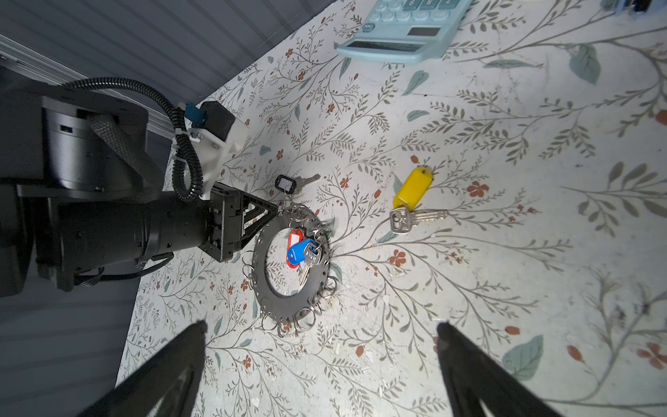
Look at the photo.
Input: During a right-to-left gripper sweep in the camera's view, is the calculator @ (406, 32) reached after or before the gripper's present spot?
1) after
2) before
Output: 2) before
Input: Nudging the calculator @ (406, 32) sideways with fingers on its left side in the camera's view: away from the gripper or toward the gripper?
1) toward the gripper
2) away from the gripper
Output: 2) away from the gripper
